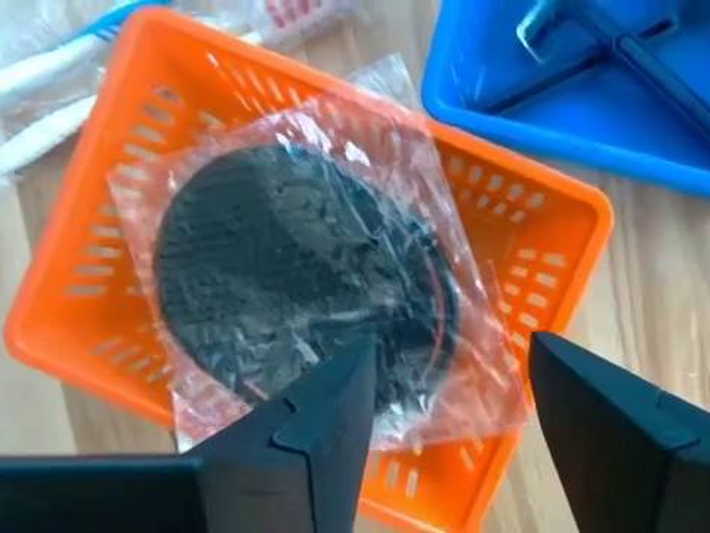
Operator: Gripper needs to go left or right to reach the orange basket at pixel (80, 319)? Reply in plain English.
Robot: Easy: left.
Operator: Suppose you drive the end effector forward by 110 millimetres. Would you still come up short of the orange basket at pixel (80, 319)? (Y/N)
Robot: N
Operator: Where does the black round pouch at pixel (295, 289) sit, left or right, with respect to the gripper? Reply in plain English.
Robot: Left, judging by the image.
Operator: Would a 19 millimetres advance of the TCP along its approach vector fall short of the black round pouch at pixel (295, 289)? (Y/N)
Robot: Y
